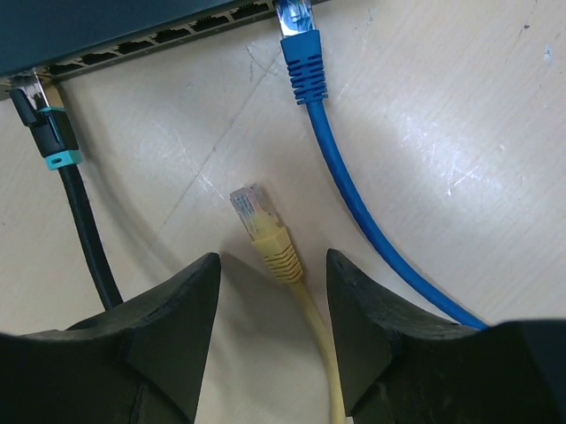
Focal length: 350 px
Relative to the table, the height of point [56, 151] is 2 cm.
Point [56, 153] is 2 cm above the table.
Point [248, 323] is 0 cm above the table.
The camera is 14 cm above the table.
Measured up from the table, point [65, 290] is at 0 cm.
